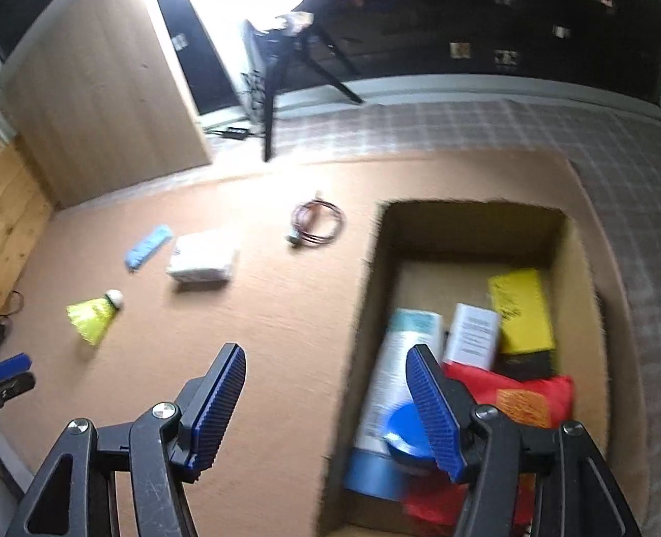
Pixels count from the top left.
**In terms of distance from the camera, does the blue lid located at <406, 433> exceed the spot at <304, 350>?**
No.

**Where in the image do you see the cardboard box, and how far from the camera (in cm)?**
<582, 271>, 18.2 centimetres

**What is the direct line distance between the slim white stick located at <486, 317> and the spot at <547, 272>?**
No slim white stick visible.

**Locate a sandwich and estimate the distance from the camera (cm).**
Not found.

**Locate a red bag and estimate the distance from the camera (cm).**
<520, 398>, 15.7 centimetres

